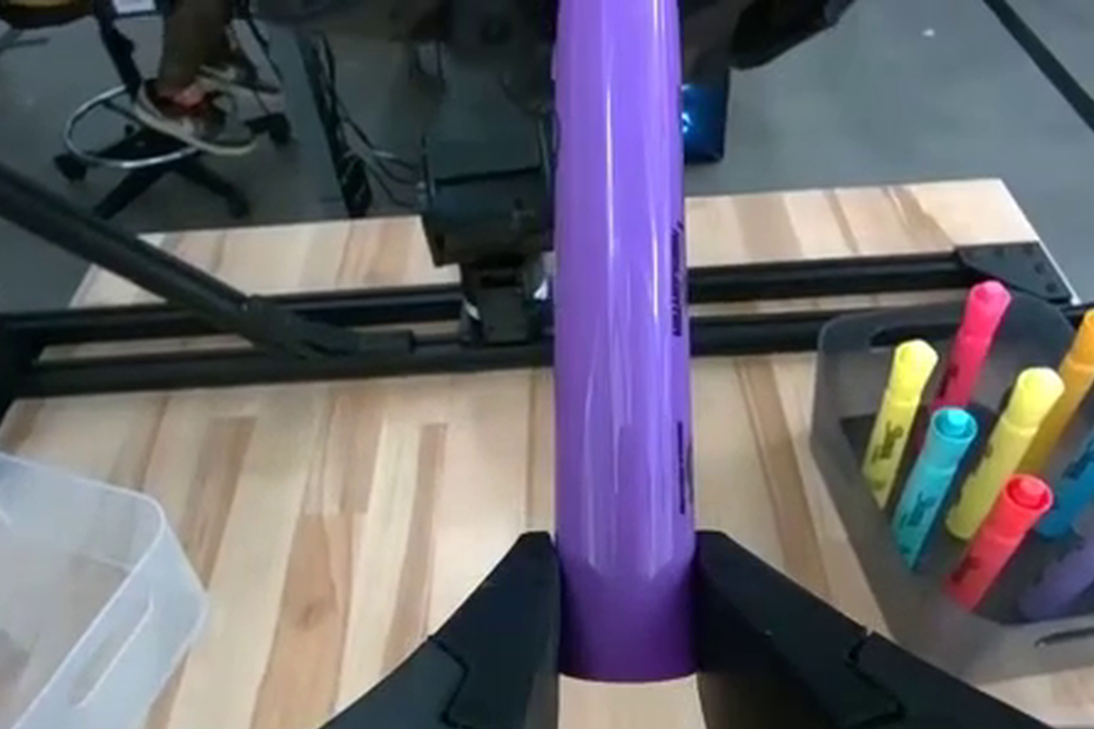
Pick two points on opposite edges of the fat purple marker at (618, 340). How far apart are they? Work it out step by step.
Real span ≈ 1.7 cm
Opposite edges: (556, 341), (687, 339)
Span in the image = √((687 - 556)² + (341 - 339)²) = 131 px
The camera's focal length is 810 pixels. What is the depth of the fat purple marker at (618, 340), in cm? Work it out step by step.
Distance from the camera = focal length · real span / span in the image = 810 · 1.7 / 131 = 10.5 cm
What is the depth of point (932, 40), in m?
2.60
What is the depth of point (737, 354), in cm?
55.2
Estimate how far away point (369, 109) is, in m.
2.39
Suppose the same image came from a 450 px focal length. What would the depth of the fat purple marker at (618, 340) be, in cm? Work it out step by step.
Distance from the camera = focal length · real span / span in the image = 450 · 1.7 / 131 = 5.8 cm
